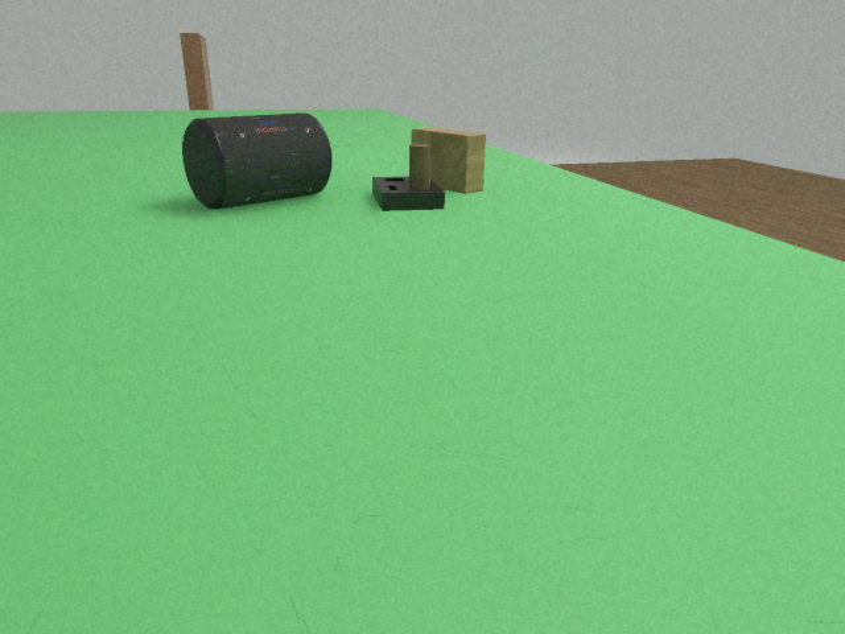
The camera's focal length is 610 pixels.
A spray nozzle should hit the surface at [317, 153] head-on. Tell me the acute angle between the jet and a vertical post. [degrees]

81

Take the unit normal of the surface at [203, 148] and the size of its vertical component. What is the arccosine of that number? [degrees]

90

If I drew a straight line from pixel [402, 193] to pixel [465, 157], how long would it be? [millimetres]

97

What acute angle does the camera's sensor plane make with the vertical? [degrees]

23

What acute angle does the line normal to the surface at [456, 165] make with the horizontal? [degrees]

0

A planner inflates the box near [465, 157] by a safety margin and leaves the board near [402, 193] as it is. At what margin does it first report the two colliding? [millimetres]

20

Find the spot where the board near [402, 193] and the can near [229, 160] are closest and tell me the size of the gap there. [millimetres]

41

